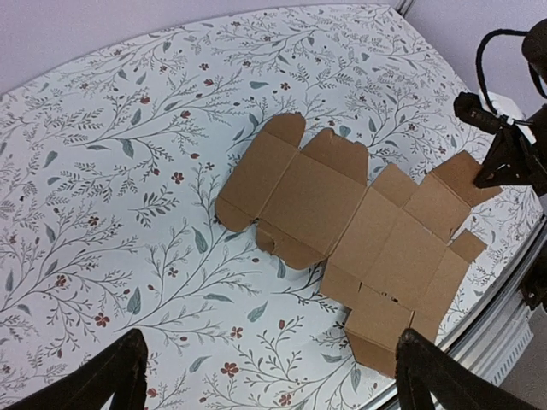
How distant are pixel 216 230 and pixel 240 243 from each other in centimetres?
3.4

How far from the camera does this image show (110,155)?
366 millimetres

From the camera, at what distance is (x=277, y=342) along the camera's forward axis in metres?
0.318

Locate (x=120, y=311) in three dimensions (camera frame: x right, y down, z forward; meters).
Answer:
(-0.178, 0.131, 0.298)

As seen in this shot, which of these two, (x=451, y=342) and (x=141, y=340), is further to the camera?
(x=451, y=342)

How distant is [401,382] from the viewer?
85mm

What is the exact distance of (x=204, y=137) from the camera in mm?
401

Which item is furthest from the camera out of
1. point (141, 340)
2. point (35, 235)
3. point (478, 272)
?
point (478, 272)

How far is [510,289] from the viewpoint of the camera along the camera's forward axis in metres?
0.399

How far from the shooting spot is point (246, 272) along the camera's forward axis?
1.125ft

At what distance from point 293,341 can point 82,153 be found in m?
0.385

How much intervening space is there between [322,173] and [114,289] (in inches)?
11.37

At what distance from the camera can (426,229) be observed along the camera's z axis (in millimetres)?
350

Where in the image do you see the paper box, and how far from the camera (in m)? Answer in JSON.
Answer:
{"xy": [359, 231], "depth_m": 0.341}

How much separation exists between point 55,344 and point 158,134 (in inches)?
12.60

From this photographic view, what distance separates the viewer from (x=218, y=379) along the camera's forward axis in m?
0.290

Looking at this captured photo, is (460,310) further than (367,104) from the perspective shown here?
No

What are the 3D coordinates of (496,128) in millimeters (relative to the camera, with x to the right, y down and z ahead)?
(239, -77, 240)
